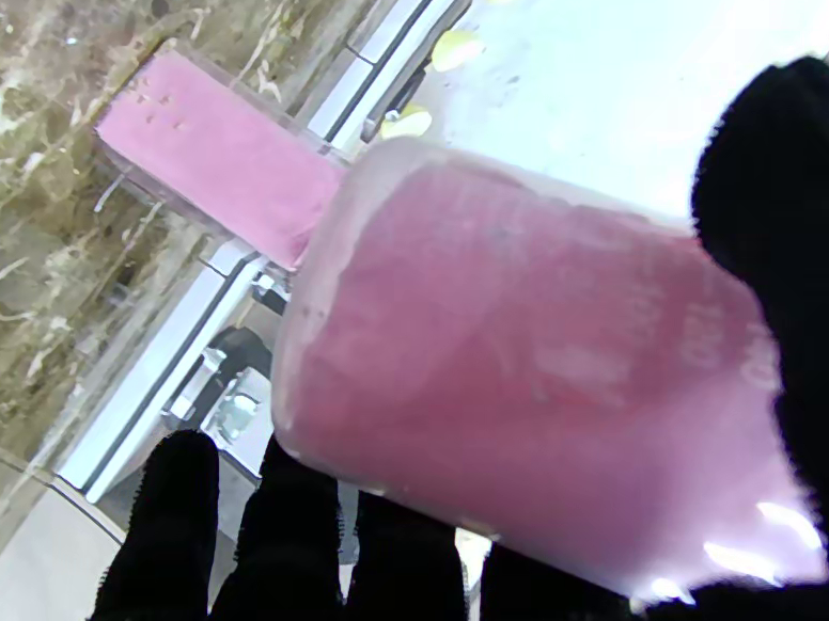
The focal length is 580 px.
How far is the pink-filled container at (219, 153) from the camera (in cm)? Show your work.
True span: about 6.0 cm
Edge pixels: (186, 213), (257, 97)
Span in the image = sqrt((257 - 186)^2 + (213 - 97)^2) = 136 px
Distance = focal length * true span / span in the image = 580 * 6.0 / 136 = 25.6 cm
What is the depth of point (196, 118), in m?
0.245
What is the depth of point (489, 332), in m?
0.080
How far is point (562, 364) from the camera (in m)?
0.079
